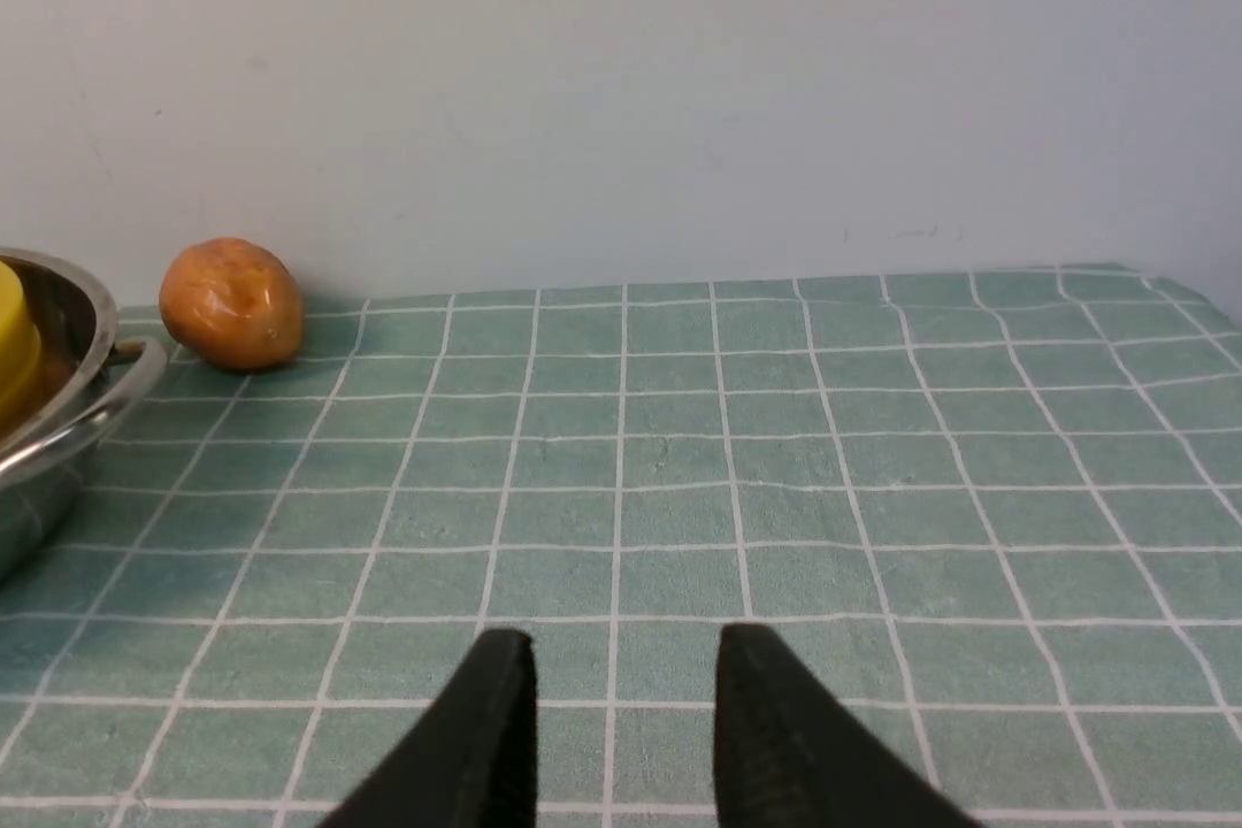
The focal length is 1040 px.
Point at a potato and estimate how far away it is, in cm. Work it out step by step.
Location: (230, 301)
Edge pixels: (207, 361), (264, 248)
Size in the image = √((264 − 207)² + (361 − 248)²) = 127 px
Real size ≈ 6.4 cm
Distance from the camera = focal length × real size / size in the image = 1040 × 6.4 / 127 = 52.4 cm
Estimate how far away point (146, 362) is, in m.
0.391
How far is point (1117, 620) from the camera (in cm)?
33.3
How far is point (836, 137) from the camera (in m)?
0.528
